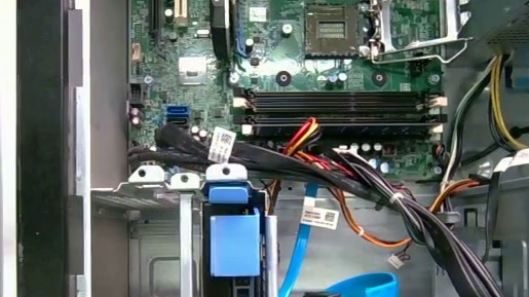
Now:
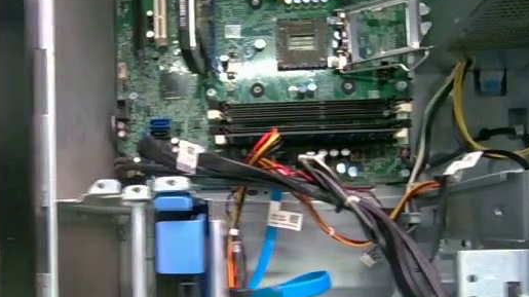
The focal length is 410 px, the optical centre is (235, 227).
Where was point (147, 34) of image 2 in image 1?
[165, 13]
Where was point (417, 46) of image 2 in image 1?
[455, 37]
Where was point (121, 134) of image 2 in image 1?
[135, 121]
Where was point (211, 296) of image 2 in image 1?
out of view
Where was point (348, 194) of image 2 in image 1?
[393, 191]
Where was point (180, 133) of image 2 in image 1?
[199, 122]
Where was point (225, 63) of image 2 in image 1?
[249, 48]
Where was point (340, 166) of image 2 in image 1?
[372, 162]
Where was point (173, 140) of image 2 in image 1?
[193, 129]
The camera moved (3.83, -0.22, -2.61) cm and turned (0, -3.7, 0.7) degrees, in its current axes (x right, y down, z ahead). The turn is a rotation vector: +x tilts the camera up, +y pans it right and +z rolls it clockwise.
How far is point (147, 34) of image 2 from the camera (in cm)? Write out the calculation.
Match in image 1: (165, 13)
Lens distortion: small
With the camera's turn undone = (165, 13) rotated by (0, 3.7, -0.7) degrees = (189, 16)
Disparity in x = 189 - 147 = 42 px
Pixels from centre = 189 - 235 = -46 px
Depth = (focal length * move right - pixels from centre * move ahead) / disparity = (410 * 3.83 - (-46) * (-2.61)) / 42 = (1570.3 - 120.06) / 42 = 1450.24 / 42 = 34.5 cm
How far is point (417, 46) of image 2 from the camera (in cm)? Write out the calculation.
Match in image 1: (455, 37)
Lens distortion: small
With the camera's turn undone = (455, 37) rotated by (0, 3.7, -0.7) degrees = (488, 27)
Disparity in x = 488 - 417 = 71 px
Pixels from centre = 488 - 235 = 253 px
Depth = (focal length * move right - pixels from centre * move ahead) / disparity = (410 * 3.83 - 253 * (-2.61)) / 71 = (1570.3 - (-660.33)) / 71 = 2230.63 / 71 = 31.4 cm
